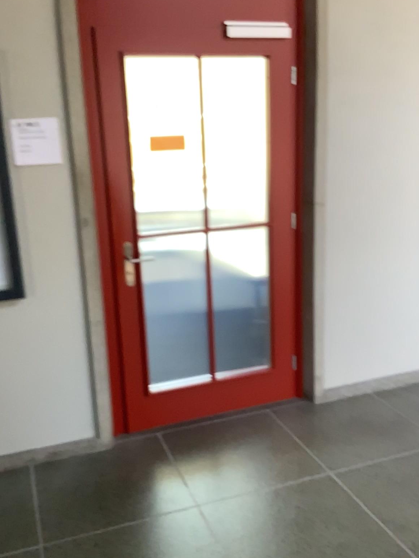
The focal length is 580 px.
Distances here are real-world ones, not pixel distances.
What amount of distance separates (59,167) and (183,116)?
0.70 metres

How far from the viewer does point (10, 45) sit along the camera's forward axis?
256 centimetres

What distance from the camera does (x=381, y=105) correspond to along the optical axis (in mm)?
3309

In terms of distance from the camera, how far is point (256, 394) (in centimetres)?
351

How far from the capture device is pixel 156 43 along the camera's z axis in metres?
2.83

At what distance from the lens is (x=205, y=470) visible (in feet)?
9.37

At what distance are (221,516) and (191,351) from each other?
1.02 m

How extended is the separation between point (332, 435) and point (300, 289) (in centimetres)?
85

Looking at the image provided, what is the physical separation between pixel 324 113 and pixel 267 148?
14.3 inches

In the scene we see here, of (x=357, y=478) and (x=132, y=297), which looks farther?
(x=132, y=297)

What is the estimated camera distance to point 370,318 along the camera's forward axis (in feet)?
11.9

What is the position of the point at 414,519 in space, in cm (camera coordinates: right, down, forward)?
(86, 101, 247)

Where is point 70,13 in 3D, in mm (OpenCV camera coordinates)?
(-642, -1224, 2664)

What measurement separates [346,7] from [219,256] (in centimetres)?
149

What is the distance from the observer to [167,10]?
283cm

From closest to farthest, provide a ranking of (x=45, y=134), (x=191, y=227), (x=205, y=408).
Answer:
(x=45, y=134) < (x=191, y=227) < (x=205, y=408)

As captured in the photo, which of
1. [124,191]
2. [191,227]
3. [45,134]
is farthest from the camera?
[191,227]

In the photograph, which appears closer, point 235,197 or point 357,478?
point 357,478

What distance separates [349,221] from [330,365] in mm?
889

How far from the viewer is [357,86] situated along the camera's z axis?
3.23m

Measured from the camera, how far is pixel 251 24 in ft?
9.74

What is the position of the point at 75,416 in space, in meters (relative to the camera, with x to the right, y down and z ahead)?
(-0.71, 0.73, 3.08)

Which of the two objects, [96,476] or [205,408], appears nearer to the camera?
[96,476]
